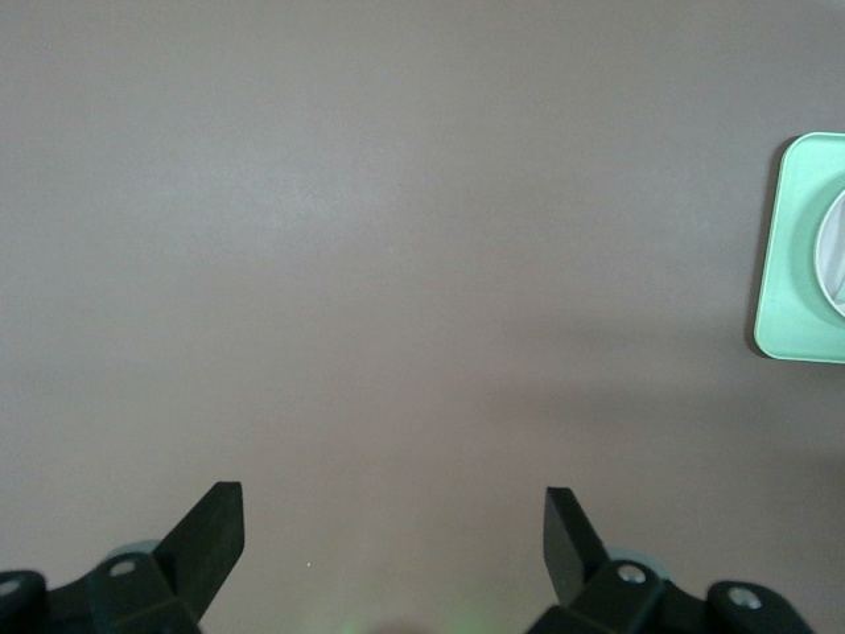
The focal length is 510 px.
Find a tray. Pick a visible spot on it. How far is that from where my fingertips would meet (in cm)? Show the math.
Where the fingertips would meet: at (394, 516), depth ≈ 16.4 cm
Tray: at (794, 266), depth ≈ 60.6 cm
Ahead = object depth − fingertip depth = 60.6 − 16.4 = 44.2 cm
Right of the fingertips ≈ 45.0 cm
Down from the fingertips ≈ -13.0 cm
Total distance = √(ahead² + right² + down²) = √(44.2² + 45.0² + (-13.0)²) = 64.4 cm
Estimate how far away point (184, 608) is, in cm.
9.5
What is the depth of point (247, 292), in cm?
63.3
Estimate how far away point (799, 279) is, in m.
0.608
